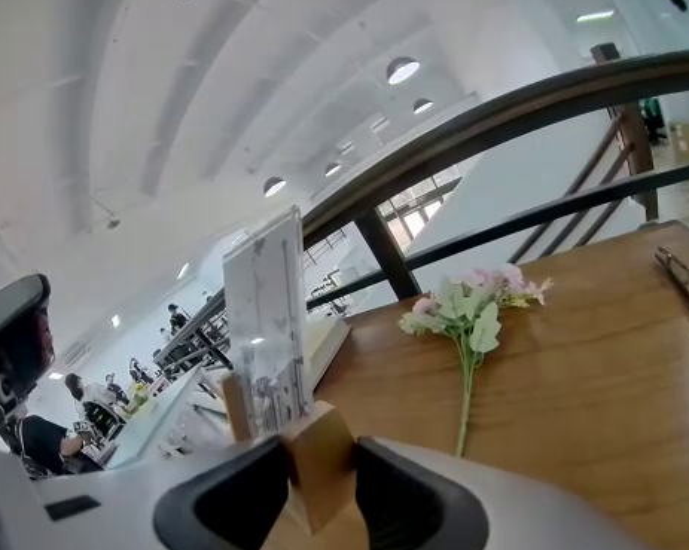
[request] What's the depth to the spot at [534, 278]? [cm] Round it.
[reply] about 32 cm
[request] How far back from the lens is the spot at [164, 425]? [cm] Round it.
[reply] about 76 cm
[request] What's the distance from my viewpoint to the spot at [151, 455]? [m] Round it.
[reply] about 0.59 m
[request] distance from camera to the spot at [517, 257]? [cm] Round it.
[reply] about 169 cm
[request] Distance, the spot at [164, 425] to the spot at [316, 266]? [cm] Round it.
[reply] about 595 cm
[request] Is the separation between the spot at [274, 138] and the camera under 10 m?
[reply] yes
